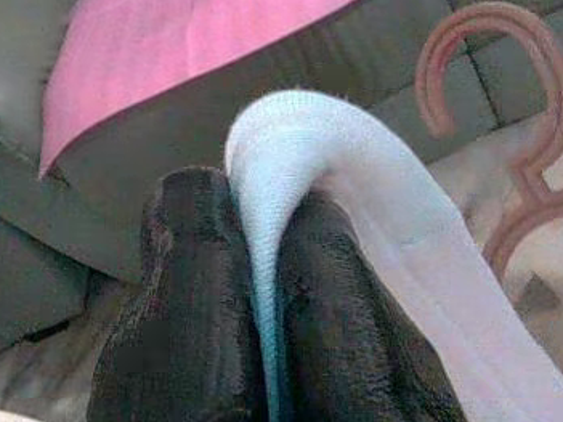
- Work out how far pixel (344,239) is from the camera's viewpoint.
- Approximately 7.4 cm.
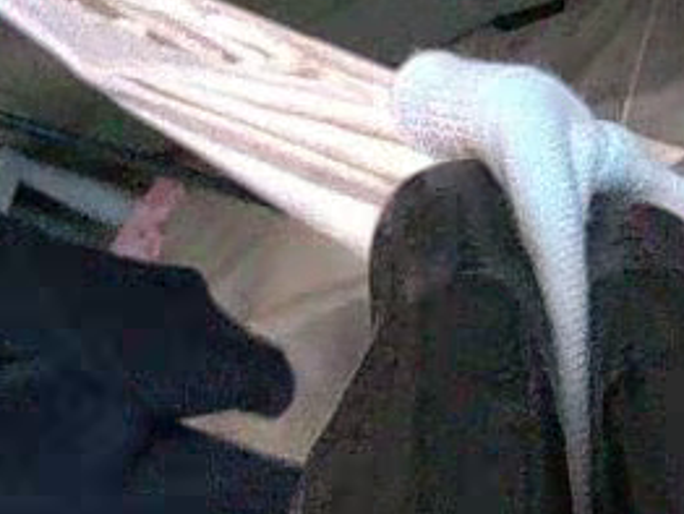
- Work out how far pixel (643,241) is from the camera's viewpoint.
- Approximately 7.8 cm.
